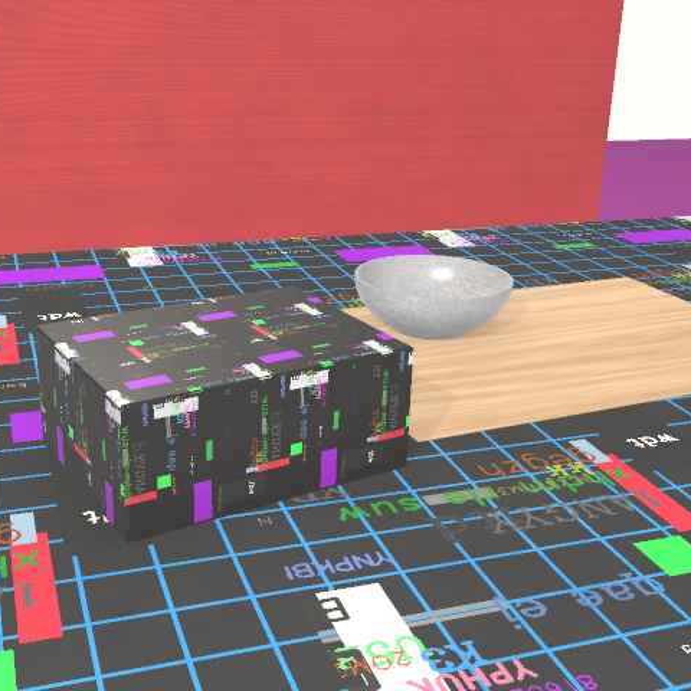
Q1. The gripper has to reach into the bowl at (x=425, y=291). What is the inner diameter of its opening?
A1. 0.099m

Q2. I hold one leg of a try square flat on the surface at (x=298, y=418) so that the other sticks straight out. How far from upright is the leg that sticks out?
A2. 90 degrees

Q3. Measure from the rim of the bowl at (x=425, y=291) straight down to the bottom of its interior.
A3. 0.028m

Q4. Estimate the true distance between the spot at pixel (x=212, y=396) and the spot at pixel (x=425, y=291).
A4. 0.324m

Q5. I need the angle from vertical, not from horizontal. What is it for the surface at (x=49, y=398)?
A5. 0 degrees

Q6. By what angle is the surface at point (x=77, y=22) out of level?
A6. 90 degrees

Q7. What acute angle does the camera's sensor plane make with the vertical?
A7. 20 degrees

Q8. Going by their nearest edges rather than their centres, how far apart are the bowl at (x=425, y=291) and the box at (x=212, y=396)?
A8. 0.092m

